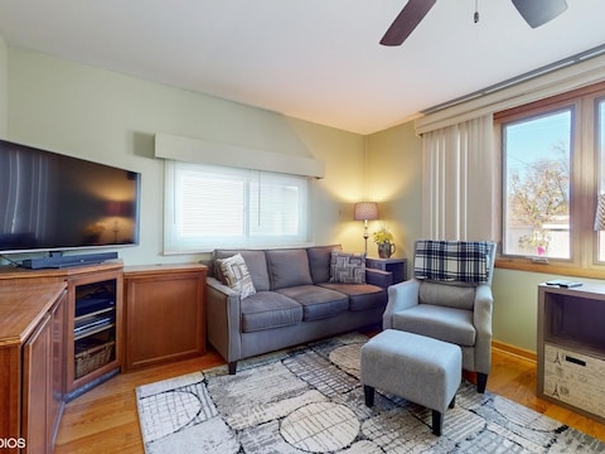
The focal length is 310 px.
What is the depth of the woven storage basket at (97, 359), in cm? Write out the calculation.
Endpoints: (74, 366), (115, 346)
True span ~ 31.9 cm
Apparent span = sqrt((115 - 74)**2 + (366 - 346)**2) = 46 px
Distance = focal length * true span / apparent span = 310 * 31.9 / 46 = 215.0 cm
